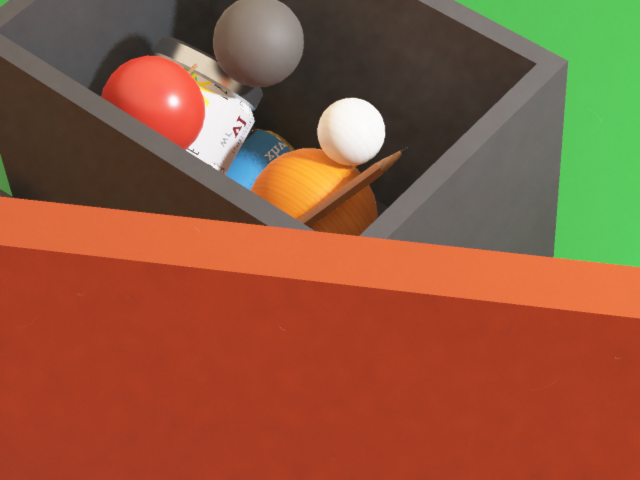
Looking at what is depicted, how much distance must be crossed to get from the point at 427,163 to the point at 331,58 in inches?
3.70

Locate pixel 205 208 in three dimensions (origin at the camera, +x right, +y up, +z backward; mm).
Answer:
(-65, 18, -1023)

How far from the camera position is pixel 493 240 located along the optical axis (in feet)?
3.597

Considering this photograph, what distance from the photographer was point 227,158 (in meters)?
1.164

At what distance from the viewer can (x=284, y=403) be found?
633 millimetres

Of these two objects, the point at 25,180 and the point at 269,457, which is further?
the point at 25,180

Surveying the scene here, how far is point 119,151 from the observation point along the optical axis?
1.052m

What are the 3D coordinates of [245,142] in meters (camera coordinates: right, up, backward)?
(-0.051, 0.067, -1.249)

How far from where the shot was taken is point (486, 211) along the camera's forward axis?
106.5 cm

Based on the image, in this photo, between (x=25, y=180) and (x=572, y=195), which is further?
(x=572, y=195)

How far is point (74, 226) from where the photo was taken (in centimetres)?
59.3

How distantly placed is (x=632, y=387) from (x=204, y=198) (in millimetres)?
466

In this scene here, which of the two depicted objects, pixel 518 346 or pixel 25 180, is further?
pixel 25 180

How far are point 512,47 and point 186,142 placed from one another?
0.668 ft

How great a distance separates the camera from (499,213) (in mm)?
1083

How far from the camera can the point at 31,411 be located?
669 millimetres

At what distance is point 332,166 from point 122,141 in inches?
5.46
